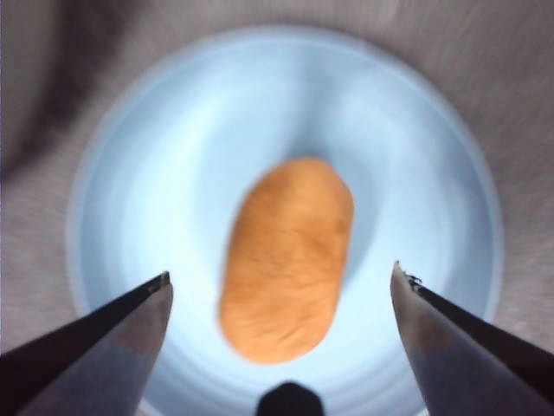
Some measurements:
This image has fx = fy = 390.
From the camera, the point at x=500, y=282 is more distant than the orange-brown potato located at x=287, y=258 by 5.2 cm.
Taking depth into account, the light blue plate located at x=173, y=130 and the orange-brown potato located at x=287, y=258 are 9.2 cm apart.
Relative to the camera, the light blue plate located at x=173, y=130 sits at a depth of 19.4 cm.
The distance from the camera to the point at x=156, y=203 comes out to 20.3 cm.
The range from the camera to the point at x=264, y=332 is 15.4 cm.
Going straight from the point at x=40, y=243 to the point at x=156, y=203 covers 7.3 cm.
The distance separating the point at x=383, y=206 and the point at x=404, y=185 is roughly 1.5 cm.
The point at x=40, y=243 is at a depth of 21.7 cm.
